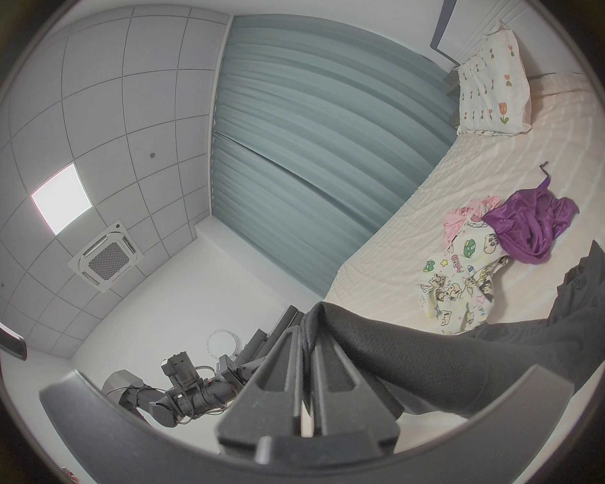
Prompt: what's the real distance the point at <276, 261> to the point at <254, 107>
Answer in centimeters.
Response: 238.2 cm.

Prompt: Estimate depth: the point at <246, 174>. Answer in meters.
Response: 2.141 m.

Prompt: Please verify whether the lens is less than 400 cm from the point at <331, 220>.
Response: Yes.

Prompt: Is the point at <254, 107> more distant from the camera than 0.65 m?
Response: Yes.

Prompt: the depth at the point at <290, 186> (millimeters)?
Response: 1925 mm.

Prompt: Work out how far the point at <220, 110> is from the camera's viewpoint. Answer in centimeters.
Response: 169.4 cm.

